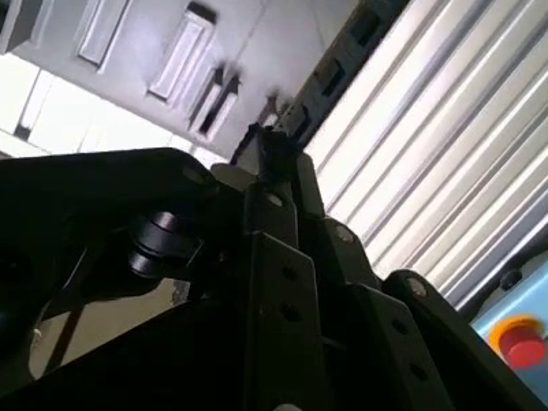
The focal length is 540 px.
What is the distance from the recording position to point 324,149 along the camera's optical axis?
0.35 meters

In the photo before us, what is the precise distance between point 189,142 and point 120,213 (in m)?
0.25

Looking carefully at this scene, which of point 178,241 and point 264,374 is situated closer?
point 264,374

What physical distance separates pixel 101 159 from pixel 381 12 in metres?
0.09

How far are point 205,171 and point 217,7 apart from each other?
208 millimetres

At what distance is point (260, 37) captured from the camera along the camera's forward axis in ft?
0.99

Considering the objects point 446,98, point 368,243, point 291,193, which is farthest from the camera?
point 368,243

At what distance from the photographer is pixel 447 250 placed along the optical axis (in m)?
0.40

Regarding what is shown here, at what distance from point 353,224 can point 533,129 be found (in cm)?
13.2

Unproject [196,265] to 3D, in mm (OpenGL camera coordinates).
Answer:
(-16, -12, -109)

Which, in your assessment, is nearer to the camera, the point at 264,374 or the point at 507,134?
the point at 264,374

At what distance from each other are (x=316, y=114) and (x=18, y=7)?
0.18 m

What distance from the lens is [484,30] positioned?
1.033ft

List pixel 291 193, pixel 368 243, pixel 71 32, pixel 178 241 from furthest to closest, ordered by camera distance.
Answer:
pixel 368 243 → pixel 71 32 → pixel 291 193 → pixel 178 241

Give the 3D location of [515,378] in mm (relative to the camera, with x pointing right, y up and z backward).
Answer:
(43, -31, -99)

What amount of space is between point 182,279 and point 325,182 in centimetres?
26.1

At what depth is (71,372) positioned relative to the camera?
0.220 ft

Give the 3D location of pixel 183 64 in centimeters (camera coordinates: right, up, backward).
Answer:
(-5.1, 8.0, -30.3)

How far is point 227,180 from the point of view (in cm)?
12.3

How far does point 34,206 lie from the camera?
3.17 inches

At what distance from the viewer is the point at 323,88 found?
156mm

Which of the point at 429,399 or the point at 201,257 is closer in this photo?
the point at 429,399

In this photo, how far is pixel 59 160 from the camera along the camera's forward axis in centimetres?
9.2
